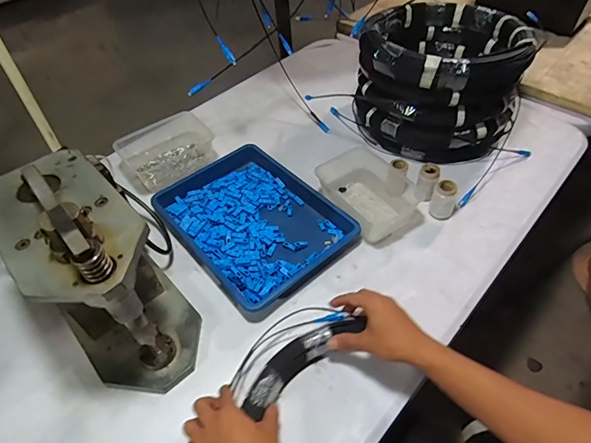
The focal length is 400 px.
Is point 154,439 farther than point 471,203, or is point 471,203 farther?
point 471,203

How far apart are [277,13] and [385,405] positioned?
3.387 ft

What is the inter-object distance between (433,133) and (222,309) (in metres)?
0.500

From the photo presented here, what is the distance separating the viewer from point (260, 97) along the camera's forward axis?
0.997m

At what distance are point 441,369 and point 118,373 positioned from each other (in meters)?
0.419

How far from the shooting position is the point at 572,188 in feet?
5.712

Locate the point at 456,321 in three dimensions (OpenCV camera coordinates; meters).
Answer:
(0.236, 0.147, 0.580)

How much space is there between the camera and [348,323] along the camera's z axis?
0.534m

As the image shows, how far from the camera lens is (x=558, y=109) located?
0.905 metres

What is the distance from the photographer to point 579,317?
1326 millimetres

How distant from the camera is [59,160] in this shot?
20.41 inches

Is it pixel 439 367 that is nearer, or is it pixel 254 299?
pixel 439 367

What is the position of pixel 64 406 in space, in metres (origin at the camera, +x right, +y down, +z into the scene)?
(-0.305, 0.245, 0.522)

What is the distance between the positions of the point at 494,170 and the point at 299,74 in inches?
21.02

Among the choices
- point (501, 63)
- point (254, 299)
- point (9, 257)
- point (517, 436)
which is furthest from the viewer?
point (501, 63)

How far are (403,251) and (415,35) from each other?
51.7 centimetres

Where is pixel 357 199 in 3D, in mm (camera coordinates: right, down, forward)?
(118, -42, 756)

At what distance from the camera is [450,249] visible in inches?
26.17

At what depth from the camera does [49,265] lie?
41.2cm

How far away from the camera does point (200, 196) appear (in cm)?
75.6

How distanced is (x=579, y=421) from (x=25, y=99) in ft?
2.923

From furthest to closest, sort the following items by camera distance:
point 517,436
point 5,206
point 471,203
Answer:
1. point 471,203
2. point 5,206
3. point 517,436
